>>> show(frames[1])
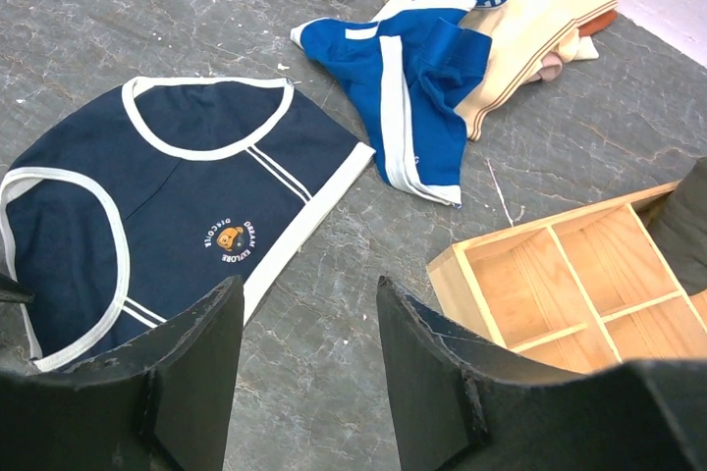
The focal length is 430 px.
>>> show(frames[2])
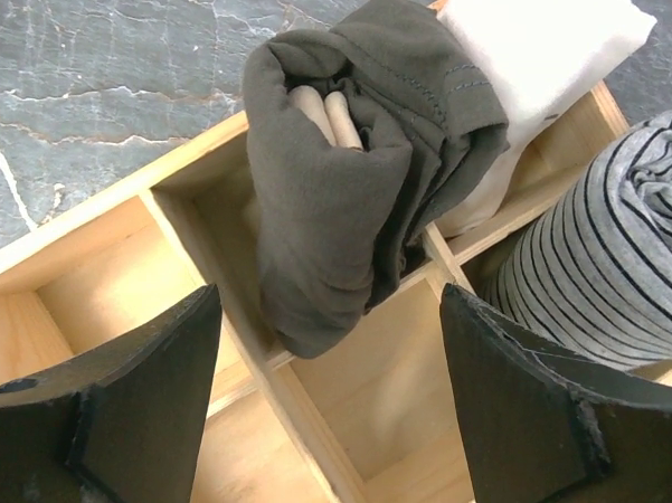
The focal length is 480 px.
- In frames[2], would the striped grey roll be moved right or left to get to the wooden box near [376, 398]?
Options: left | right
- left
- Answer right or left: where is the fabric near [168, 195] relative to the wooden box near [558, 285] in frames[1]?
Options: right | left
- left
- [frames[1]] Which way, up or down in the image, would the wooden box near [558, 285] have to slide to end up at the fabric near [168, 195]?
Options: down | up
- up
